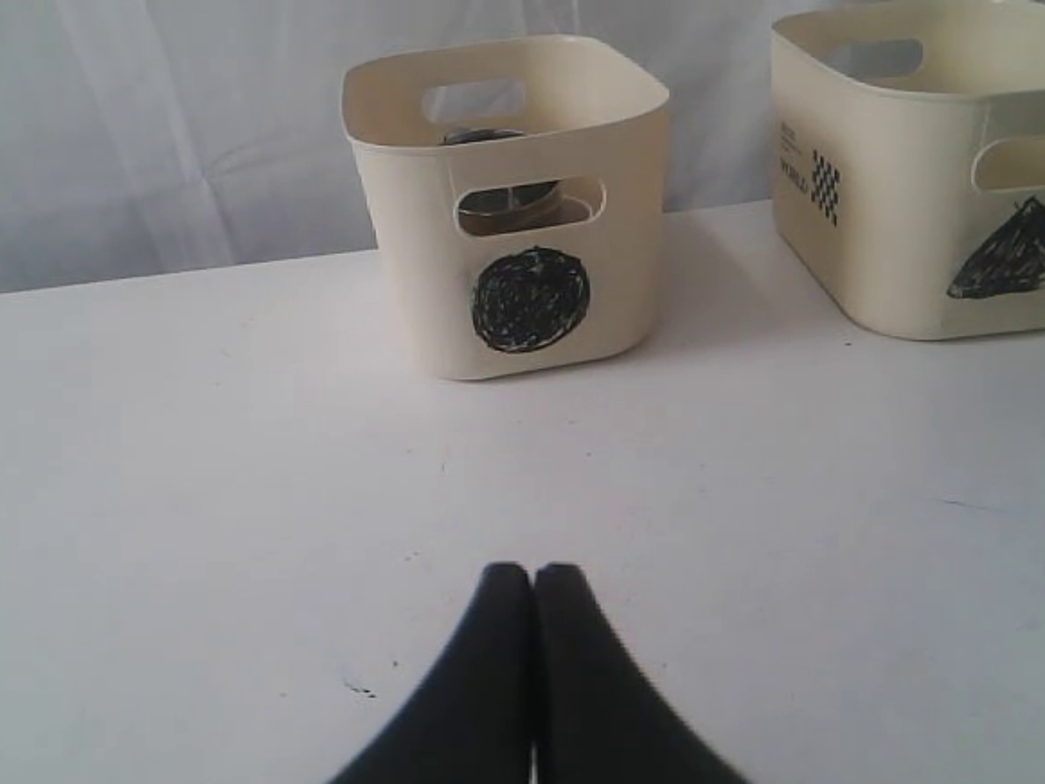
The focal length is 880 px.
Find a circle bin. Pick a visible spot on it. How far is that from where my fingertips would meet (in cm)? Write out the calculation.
Where the fingertips would meet: pixel (532, 627), depth ≈ 12.0 cm
Circle bin: pixel (500, 295), depth ≈ 48.6 cm
Ahead = object depth - fingertip depth = 48.6 - 12.0 = 36.6 cm
Right of the fingertips ≈ -1.2 cm
Down from the fingertips ≈ -8.5 cm
Distance = √(ahead² + right² + down²) = √(36.6² + (-1.2)² + (-8.5)²) = 37.6 cm
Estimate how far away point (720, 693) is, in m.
0.32
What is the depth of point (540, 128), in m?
0.68
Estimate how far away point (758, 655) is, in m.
0.33
